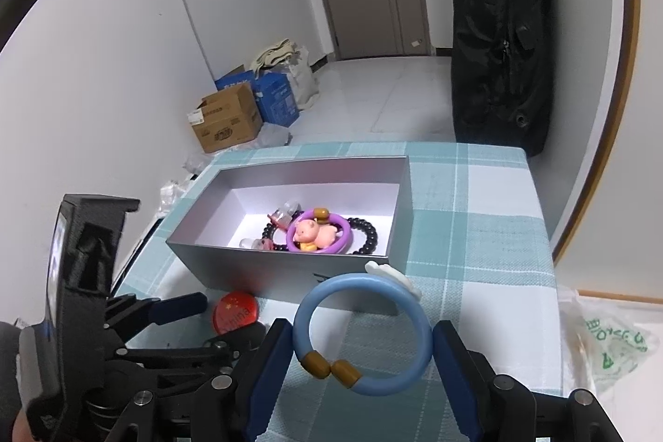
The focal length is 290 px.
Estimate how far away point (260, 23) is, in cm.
126.8
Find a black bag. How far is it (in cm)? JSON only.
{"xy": [501, 60], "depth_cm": 30.6}
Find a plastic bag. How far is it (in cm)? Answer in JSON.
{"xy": [599, 331], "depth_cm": 38.8}
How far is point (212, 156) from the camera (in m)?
1.055
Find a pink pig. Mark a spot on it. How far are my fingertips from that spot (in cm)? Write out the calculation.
Where the fingertips would meet: at (366, 329), depth ≈ 12.9 cm
Pink pig: at (314, 236), depth ≈ 22.0 cm
Forward = object depth - fingertip depth = 22.0 - 12.9 = 9.1 cm
Right of the fingertips ≈ -3.9 cm
Down from the fingertips ≈ -4.7 cm
Distance = √(forward² + right² + down²) = √(9.1² + (-3.9)² + (-4.7)²) = 11.0 cm
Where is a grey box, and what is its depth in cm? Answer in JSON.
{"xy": [371, 188], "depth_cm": 23.1}
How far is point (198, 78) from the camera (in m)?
0.994
